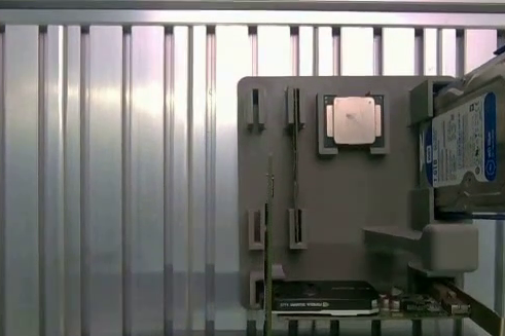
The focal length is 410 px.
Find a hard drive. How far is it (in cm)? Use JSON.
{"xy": [491, 154], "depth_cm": 26.7}
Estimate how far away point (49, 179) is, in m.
0.382
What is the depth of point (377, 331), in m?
0.385
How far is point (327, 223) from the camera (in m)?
0.378
